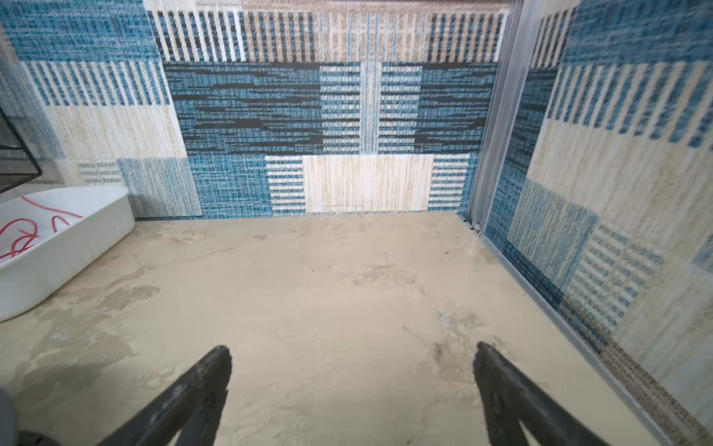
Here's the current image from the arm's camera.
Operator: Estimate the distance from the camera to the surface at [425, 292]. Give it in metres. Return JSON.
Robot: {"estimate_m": 0.321}
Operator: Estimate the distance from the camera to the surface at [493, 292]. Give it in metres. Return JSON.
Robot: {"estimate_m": 0.322}
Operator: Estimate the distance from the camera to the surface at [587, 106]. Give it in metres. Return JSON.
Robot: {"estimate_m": 0.302}
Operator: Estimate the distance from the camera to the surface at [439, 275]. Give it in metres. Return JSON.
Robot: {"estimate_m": 0.348}
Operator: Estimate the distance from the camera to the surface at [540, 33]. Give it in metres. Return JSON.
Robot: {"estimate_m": 0.369}
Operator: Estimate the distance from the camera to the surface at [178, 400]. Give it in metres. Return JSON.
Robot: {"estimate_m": 0.068}
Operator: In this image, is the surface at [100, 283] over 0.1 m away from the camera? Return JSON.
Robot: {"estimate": true}
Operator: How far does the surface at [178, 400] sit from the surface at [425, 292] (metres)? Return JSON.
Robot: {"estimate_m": 0.292}
